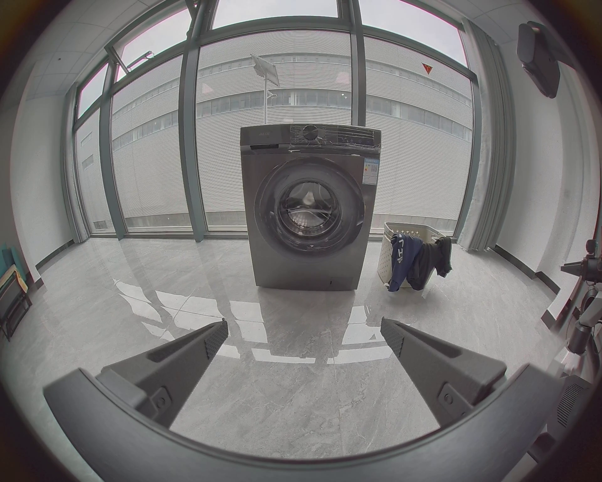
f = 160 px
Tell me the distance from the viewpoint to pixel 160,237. Pixel 160,237 has a depth from the camera of 156.0 centimeters.
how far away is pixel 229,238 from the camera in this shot Pixel 229,238 lies at roughly 156.6 centimeters from the camera.
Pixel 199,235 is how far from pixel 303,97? Taking depth into account, pixel 303,97 and pixel 199,235 are 159.1 centimeters apart.
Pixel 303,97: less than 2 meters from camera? Yes
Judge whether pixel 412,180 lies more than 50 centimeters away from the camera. Yes
